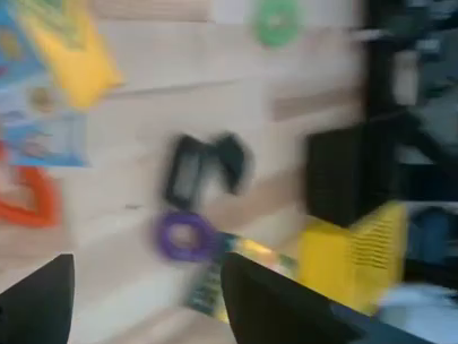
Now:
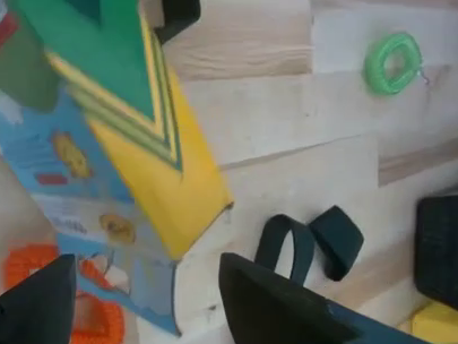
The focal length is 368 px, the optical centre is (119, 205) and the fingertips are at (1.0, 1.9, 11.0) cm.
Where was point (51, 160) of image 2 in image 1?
out of view
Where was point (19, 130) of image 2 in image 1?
out of view
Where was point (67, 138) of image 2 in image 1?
[4, 30]
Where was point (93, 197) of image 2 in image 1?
[24, 80]
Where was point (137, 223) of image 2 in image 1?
[51, 88]
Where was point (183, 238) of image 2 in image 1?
[86, 97]
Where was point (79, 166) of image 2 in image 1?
[15, 50]
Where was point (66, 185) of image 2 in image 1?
[6, 72]
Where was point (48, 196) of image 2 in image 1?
out of view
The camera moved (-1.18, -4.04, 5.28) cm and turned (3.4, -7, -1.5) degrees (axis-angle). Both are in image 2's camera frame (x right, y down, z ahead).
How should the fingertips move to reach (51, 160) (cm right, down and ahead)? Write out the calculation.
Match in image 1: out of view, so can't triangulate
Estimated depth ≈ 10.3 cm
Right of the camera = (x - centre x) × depth / focal length = (51 - 119) × 10.3 / 368 = -1.9 cm
Down from the camera = (y - centre y) × depth / focal length = (160 - 205) × 10.3 / 368 = -1.3 cm
Offset = (right, down, depth) - fingertips = (-1.9, -1.3, 10.3) - (1.0, 1.9, 11.0) = (-2.9, -3.2, -0.7) cm
Would the fingertips close on that exact spot? no
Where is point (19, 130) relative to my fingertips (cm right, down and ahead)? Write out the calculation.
Match in image 1: out of view, so can't triangulate
Estimated depth ≈ 10.6 cm
Right of the camera = (x - centre x) × depth / focal length = (19 - 119) × 10.6 / 368 = -2.9 cm
Down from the camera = (y - centre y) × depth / focal length = (130 - 205) × 10.6 / 368 = -2.2 cm
Offset = (right, down, depth) - fingertips = (-2.9, -2.2, 10.6) - (1.0, 1.9, 11.0) = (-3.9, -4.1, -0.4) cm
Would the fingertips close on that exact spot? no
